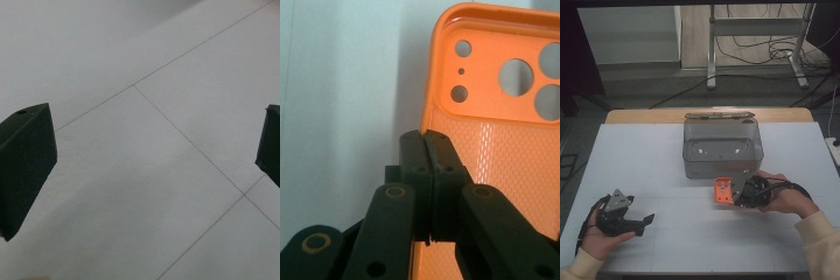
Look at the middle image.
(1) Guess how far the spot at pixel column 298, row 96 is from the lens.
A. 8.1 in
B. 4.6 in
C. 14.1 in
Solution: B
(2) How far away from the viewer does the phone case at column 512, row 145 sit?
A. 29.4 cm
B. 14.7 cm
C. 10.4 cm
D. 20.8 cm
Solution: C
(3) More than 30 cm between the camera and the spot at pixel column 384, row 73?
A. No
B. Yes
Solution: A
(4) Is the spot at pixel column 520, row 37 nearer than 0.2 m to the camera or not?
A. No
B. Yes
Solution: B
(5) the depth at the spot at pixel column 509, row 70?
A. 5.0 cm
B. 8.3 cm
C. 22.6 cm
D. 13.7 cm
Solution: D
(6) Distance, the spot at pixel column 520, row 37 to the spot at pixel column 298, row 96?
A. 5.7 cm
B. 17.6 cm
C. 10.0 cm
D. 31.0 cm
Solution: C
